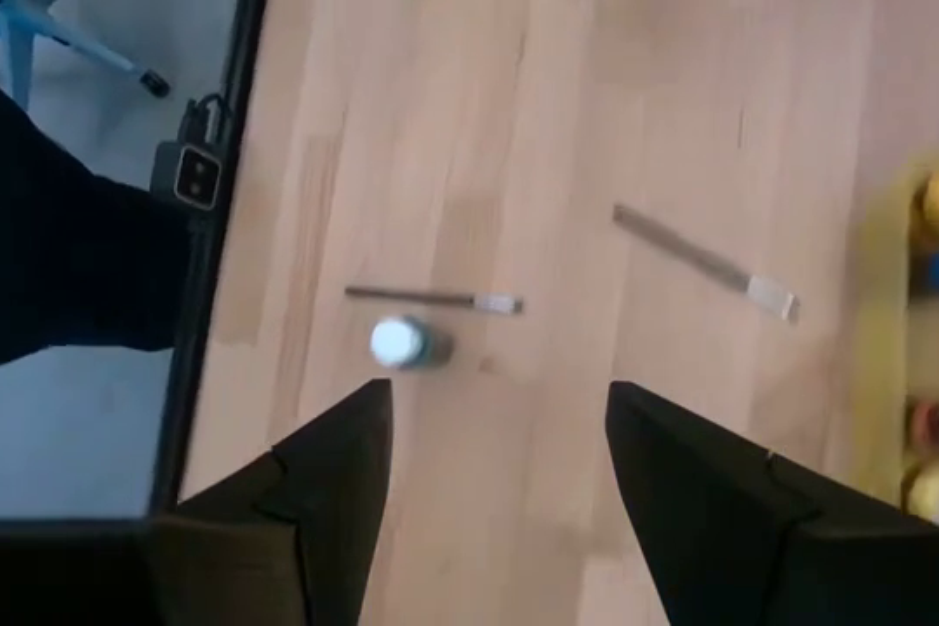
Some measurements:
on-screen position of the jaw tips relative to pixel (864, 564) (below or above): Above.
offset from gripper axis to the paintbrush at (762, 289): 20 centimetres right, 7 centimetres down.
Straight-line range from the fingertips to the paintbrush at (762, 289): 34 centimetres.
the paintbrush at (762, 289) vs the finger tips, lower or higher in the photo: Higher.
